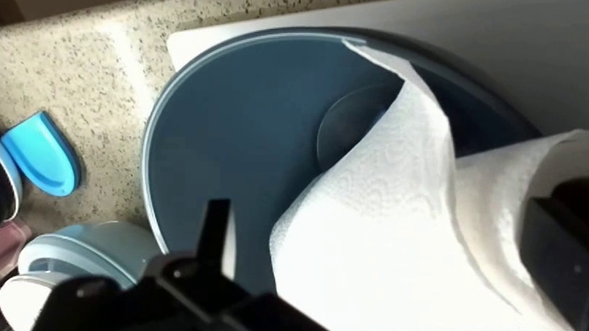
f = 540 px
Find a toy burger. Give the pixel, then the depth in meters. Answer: toy burger not visible
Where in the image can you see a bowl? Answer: (224, 145)
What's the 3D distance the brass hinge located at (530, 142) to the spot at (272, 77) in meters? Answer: not visible
